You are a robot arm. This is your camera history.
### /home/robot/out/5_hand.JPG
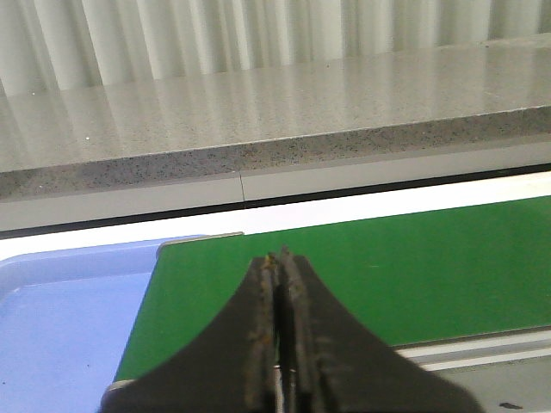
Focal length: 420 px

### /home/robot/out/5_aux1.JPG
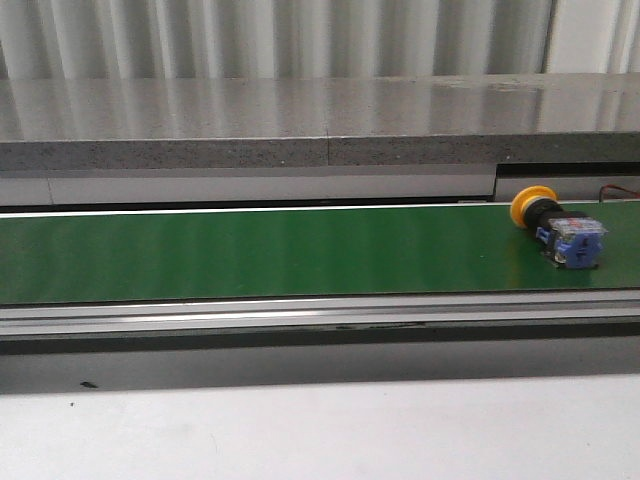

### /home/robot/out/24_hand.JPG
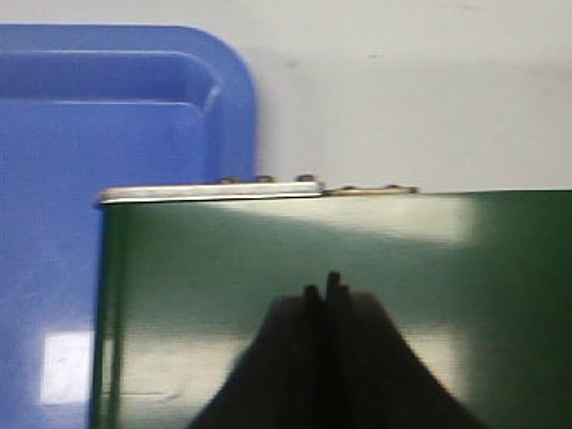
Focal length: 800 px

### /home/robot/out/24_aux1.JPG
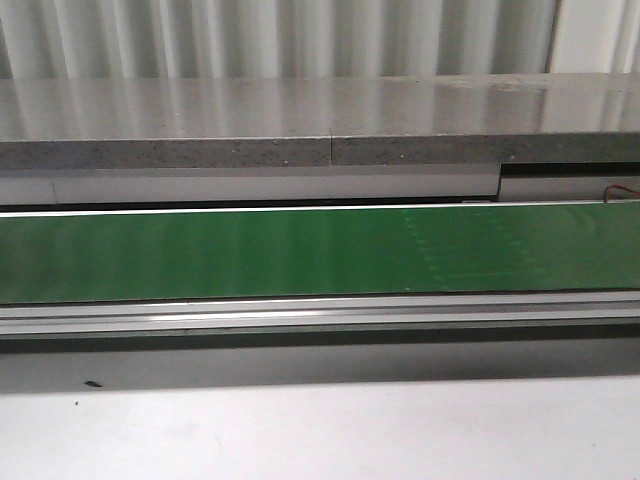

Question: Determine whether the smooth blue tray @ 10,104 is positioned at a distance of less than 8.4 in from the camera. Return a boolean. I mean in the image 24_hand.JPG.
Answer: false

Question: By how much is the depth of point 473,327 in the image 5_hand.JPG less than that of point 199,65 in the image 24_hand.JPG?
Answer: 2.4 in

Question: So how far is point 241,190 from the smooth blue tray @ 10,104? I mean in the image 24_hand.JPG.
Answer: 4.9 in

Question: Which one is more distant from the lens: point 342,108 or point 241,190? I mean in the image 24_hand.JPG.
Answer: point 342,108

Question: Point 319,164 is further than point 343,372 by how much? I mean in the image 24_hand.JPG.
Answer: 9.3 in

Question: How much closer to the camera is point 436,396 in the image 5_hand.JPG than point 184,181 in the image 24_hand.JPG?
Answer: 10.9 in

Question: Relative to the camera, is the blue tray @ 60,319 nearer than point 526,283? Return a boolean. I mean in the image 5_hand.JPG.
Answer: false

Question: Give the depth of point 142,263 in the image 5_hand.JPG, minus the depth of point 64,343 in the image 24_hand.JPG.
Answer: 4.8 in

